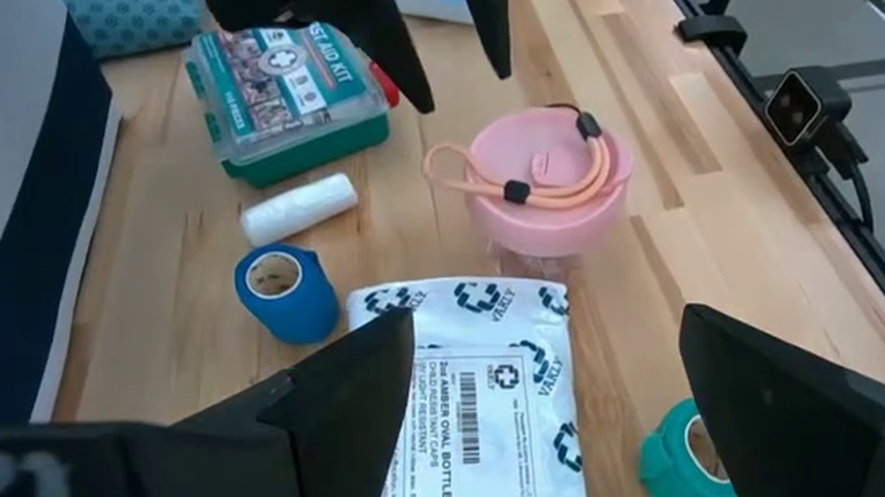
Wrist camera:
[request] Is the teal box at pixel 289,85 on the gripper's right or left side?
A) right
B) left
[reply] B
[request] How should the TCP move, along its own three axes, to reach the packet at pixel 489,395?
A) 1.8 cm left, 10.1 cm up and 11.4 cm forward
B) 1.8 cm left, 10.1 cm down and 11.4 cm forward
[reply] B
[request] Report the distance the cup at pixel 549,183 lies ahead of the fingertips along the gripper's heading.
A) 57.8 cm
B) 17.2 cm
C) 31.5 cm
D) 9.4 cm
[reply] B
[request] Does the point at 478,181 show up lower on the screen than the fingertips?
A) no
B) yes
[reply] A
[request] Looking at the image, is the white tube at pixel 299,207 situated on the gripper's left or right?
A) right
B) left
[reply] B
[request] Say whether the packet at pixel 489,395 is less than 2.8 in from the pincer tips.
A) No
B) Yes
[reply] A
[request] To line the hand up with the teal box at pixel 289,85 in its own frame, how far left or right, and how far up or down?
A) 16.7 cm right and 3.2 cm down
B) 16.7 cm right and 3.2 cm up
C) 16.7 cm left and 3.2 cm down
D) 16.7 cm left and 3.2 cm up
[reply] D
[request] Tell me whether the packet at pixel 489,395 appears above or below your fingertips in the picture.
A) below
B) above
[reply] A
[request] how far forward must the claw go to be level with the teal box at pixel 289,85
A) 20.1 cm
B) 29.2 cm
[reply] B
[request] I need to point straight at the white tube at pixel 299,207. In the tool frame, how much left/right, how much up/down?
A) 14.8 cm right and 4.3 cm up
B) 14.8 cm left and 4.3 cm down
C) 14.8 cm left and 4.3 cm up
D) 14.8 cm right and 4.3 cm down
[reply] B
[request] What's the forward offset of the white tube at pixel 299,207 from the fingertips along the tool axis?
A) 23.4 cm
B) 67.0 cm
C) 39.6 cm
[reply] A
